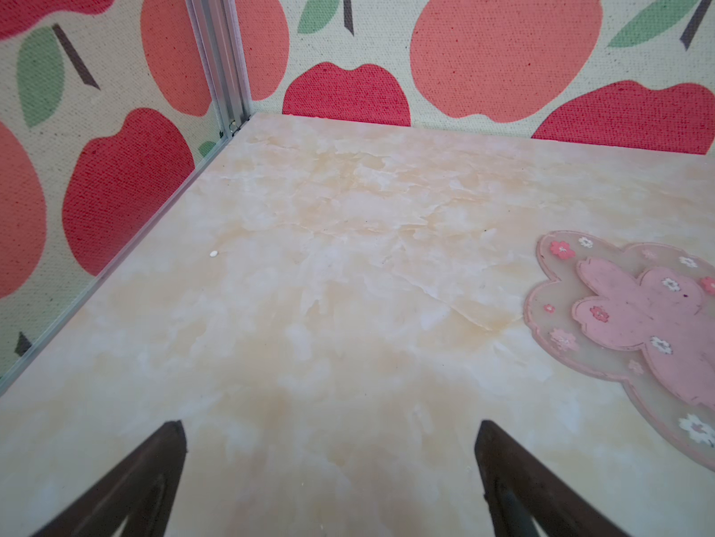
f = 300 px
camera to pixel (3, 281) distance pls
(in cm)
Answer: 19.3 cm
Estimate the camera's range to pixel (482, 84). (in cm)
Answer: 37.4 cm
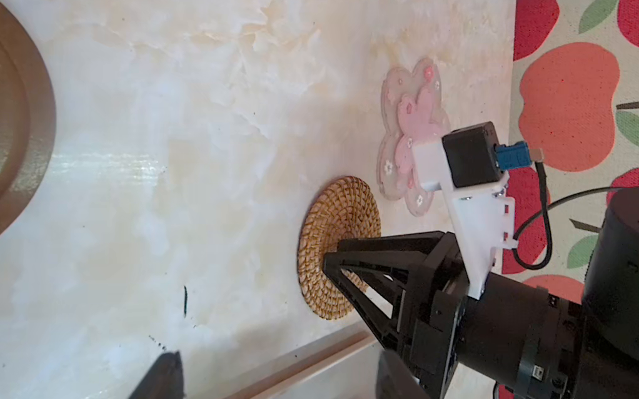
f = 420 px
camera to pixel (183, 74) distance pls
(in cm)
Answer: 22.0 cm
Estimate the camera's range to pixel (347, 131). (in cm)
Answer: 34.8 cm
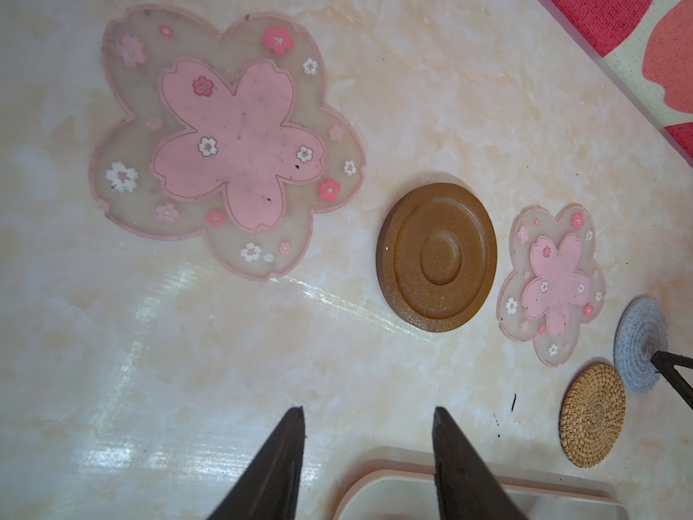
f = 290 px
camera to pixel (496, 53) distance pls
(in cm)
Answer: 24.2 cm
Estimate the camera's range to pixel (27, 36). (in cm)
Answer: 15.2 cm
